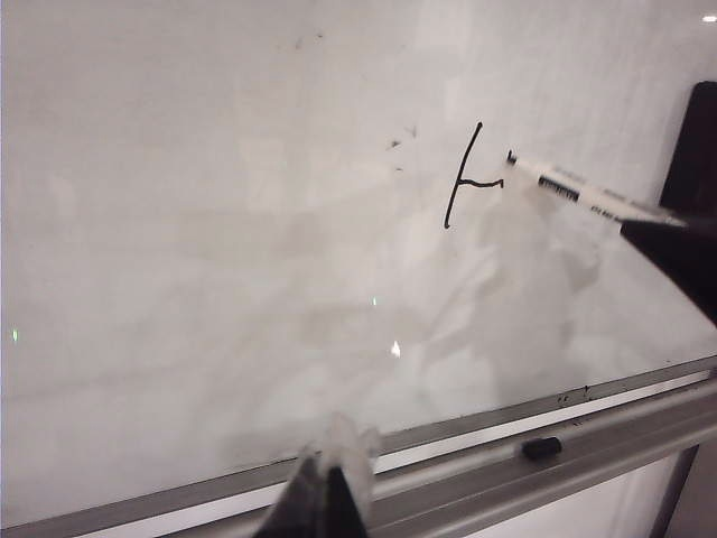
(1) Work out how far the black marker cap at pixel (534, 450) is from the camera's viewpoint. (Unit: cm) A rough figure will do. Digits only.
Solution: 47
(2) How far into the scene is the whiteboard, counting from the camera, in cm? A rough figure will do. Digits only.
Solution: 28
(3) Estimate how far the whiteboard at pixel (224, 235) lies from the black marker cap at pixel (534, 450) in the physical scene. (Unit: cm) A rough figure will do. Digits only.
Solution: 35
